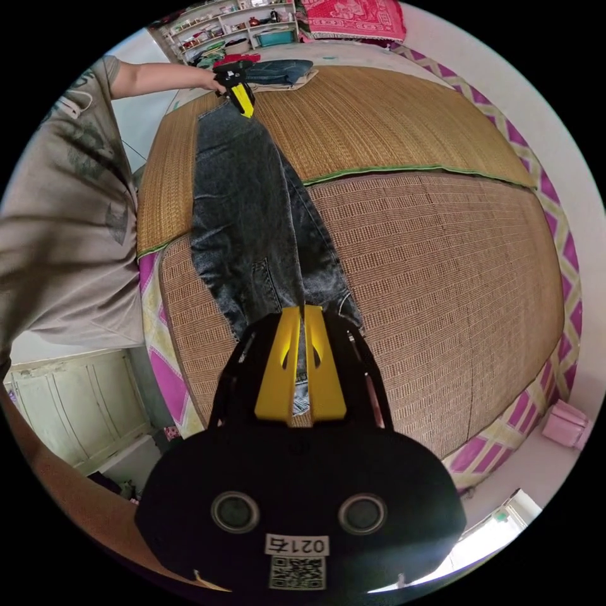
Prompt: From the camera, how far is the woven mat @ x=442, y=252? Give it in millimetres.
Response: Estimated at 230 mm.

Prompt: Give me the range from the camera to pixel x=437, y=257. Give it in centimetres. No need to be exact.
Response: Looks like 23 cm.

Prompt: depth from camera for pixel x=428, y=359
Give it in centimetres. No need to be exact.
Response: Approximately 24 cm.

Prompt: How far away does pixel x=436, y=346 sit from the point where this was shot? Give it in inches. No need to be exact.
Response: Estimated at 9 in.

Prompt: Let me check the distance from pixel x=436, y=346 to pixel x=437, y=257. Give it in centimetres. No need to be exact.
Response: I'd say 14 cm.

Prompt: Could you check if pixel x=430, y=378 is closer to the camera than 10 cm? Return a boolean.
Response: false

